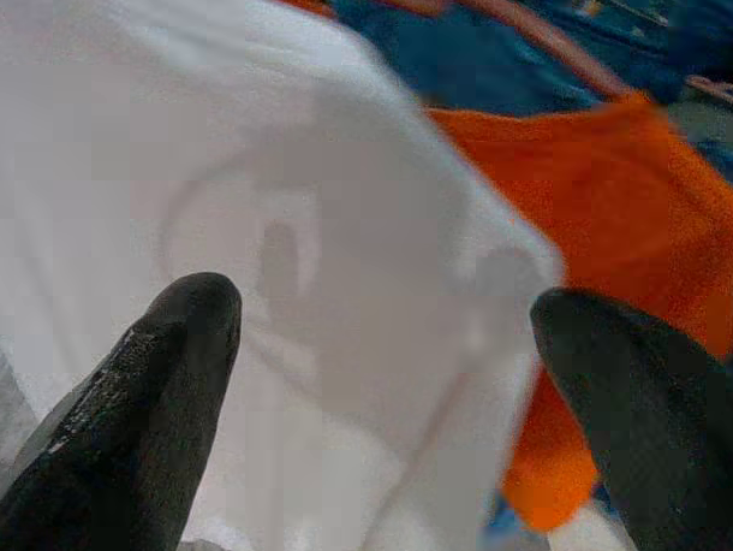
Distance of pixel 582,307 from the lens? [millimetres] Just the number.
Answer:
91
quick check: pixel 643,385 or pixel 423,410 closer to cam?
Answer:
pixel 643,385
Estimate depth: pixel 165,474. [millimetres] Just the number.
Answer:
67
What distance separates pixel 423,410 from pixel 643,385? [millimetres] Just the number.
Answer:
173
